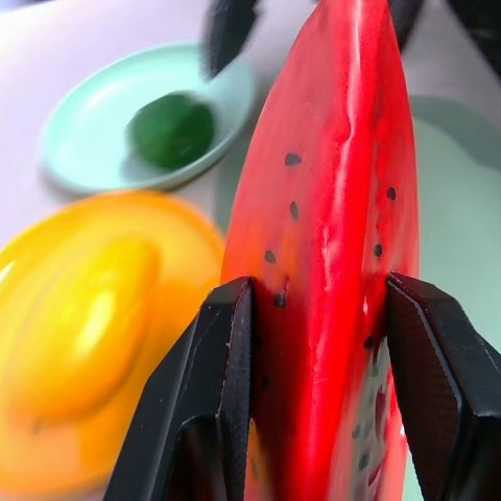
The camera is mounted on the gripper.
Turning the picture 90 degrees anticlockwise into portrait, which half would hold the mint green plate @ x=89, y=157, the top or bottom?
A. top B. bottom
B.
If this photo were rotated 180 degrees, would the mint green plate @ x=89, y=157 end up right of centre?
A. no B. yes
B.
